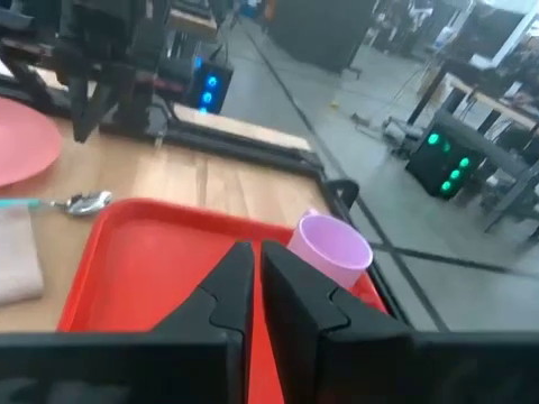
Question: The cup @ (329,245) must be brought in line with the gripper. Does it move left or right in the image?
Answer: Left

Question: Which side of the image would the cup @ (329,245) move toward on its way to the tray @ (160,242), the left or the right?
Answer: Left

